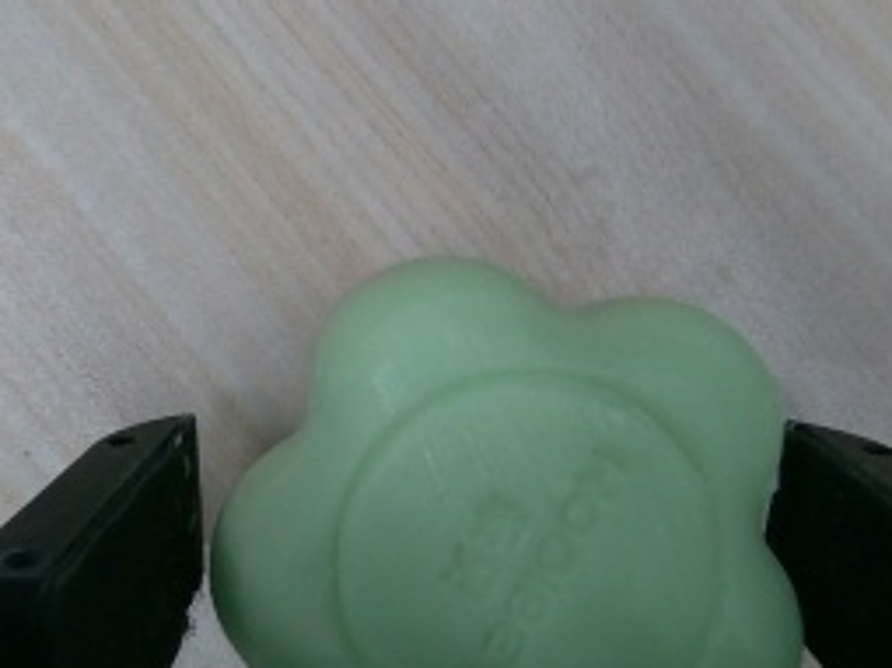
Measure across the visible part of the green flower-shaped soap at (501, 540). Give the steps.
Actual size ≈ 5.0 cm
Edges: (215, 540), (764, 540)
Apparent size = 764 − 215 = 549 px
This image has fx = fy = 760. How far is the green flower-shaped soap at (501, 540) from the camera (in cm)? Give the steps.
Distance = focal length × actual size ÷ apparent size = 760 × 5.0 ÷ 549 = 6.9 cm
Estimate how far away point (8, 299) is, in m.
0.11
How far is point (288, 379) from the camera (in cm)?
11.0
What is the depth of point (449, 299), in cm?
7.7
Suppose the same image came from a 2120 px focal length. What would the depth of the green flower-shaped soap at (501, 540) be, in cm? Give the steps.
Distance = focal length × actual size ÷ apparent size = 2120 × 5.0 ÷ 549 = 19.3 cm
